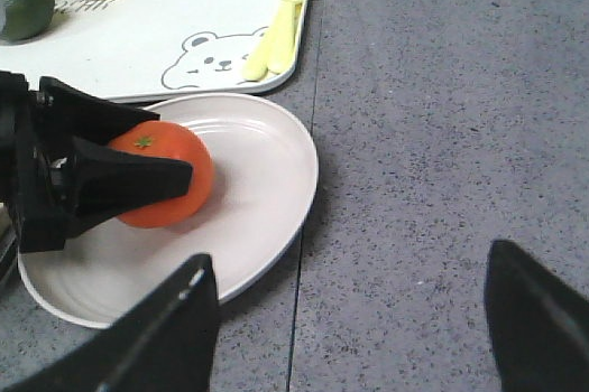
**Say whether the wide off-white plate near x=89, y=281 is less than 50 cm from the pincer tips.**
Yes

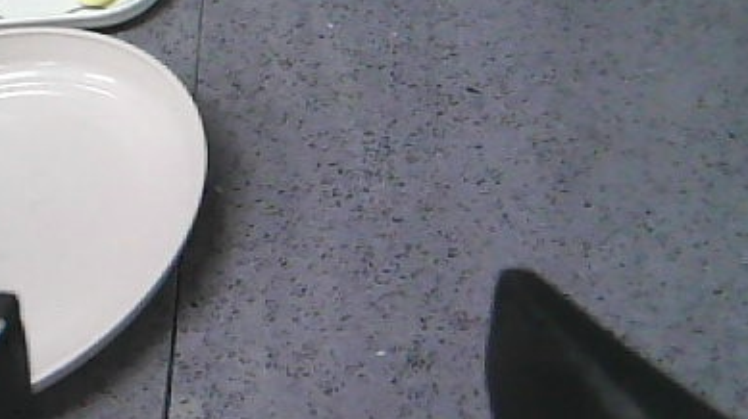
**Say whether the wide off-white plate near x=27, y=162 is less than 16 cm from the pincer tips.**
No

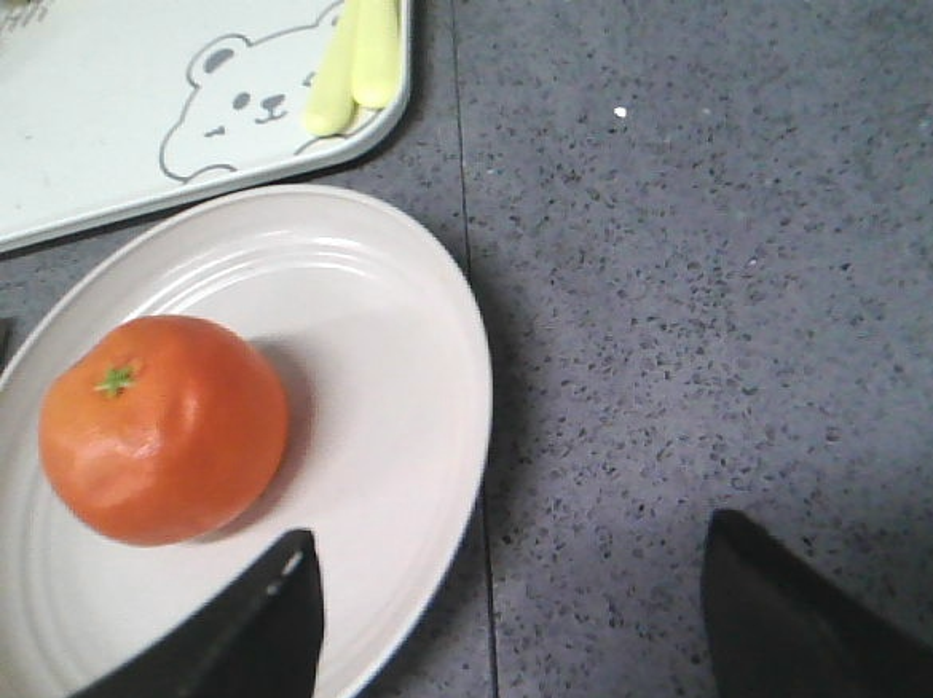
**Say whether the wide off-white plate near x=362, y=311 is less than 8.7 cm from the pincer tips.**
No

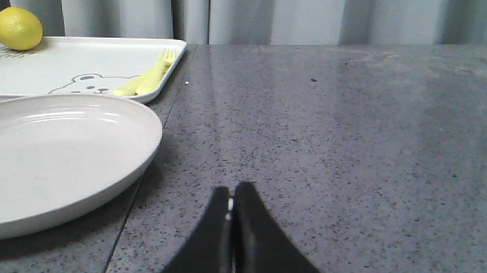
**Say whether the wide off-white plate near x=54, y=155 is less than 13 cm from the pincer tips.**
No

